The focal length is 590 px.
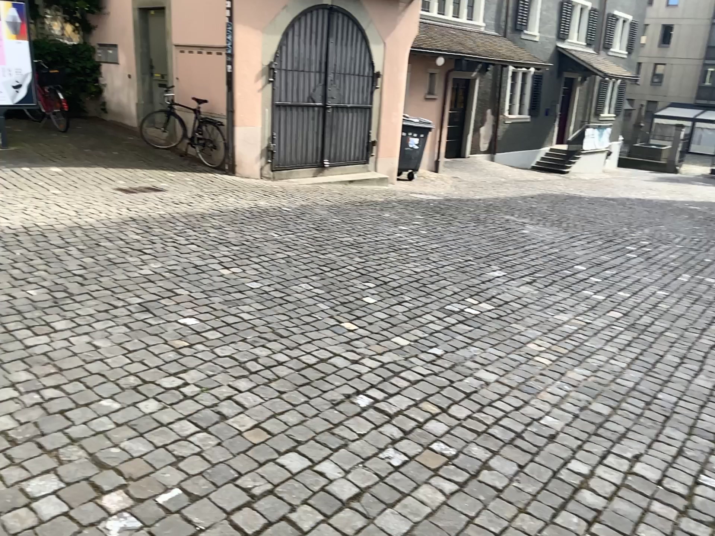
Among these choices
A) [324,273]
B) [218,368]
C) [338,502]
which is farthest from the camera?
[324,273]

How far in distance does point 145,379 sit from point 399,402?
1169 mm

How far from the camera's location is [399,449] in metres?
2.40

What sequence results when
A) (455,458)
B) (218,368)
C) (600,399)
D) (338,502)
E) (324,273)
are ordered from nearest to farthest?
(338,502), (455,458), (218,368), (600,399), (324,273)

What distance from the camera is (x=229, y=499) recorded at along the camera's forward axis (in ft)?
6.56

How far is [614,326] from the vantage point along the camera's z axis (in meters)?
4.31

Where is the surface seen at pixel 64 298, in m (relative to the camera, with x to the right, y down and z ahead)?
(-1.69, 0.18, 3.49)

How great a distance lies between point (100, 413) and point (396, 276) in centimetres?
290

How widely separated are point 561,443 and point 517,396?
1.38 feet

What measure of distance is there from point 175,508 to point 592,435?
1.84 meters

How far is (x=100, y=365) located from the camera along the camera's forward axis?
9.10ft

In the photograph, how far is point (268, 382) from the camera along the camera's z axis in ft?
9.20

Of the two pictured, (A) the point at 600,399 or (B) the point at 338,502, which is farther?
(A) the point at 600,399

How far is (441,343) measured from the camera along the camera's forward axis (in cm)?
360

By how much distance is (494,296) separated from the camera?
4688 mm

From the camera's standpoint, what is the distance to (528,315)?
432 cm

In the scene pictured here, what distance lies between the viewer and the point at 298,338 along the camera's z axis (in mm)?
3389

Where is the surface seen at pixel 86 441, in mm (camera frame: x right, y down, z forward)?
(-991, 646, 2219)

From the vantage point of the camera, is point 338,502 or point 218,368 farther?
point 218,368

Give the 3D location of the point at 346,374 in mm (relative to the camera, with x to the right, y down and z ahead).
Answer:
(-27, 536, 3006)

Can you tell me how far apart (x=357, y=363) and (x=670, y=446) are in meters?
1.52

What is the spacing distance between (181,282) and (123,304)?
1.89ft

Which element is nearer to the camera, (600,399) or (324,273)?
(600,399)
